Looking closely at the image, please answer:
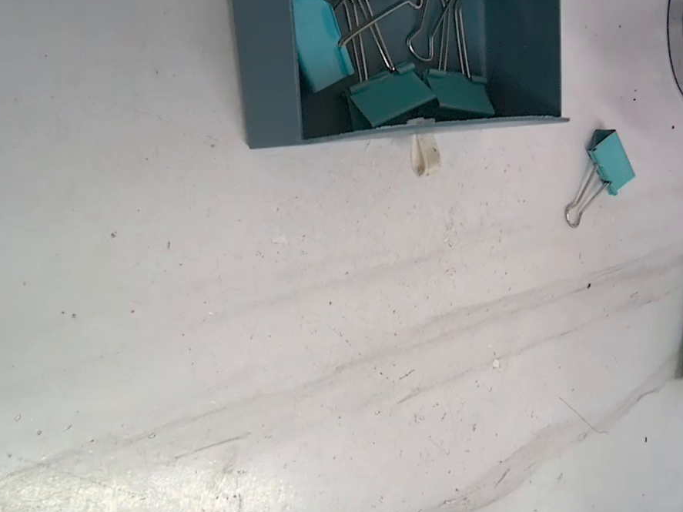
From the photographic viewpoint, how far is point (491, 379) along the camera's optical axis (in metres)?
0.40

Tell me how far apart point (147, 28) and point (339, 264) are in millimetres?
150

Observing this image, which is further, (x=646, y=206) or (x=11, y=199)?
(x=646, y=206)

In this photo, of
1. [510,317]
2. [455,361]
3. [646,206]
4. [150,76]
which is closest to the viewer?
[150,76]

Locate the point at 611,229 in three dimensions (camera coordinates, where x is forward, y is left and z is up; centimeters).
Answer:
(47.7, -25.2, 2.3)

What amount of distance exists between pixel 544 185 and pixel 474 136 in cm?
8.9

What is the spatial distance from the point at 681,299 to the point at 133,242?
587mm

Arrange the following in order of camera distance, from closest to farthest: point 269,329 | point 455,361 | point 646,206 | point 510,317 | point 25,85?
point 25,85
point 269,329
point 455,361
point 510,317
point 646,206

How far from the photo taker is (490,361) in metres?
0.40

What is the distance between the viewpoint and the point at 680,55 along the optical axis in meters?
0.51

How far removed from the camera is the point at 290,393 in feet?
0.97

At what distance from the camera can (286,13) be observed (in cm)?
21.2

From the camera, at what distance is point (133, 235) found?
242mm

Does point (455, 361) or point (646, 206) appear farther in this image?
point (646, 206)

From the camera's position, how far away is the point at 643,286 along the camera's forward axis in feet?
1.72

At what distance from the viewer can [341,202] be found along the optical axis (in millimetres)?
306

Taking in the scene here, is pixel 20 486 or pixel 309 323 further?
pixel 309 323

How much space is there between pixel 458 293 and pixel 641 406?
1.053 ft

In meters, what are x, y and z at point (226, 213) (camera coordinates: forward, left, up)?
(0.267, 0.057, 0.020)

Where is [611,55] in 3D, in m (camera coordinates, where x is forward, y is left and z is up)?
(0.454, -0.240, 0.165)

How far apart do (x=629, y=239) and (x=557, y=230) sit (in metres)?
0.12

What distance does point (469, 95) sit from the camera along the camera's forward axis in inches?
13.15

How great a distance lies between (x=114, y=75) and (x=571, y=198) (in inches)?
14.26
